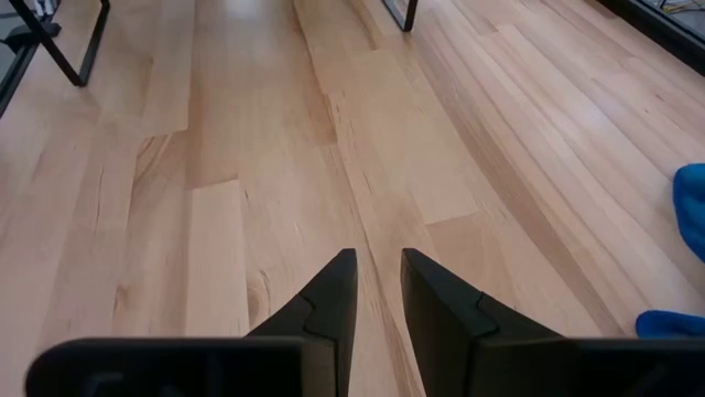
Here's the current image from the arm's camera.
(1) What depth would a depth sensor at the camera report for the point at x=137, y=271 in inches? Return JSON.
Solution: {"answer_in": 10.3}
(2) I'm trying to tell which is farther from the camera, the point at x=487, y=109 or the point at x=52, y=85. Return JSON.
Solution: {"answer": "point at x=52, y=85"}
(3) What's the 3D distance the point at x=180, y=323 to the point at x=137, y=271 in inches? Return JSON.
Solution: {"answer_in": 2.3}
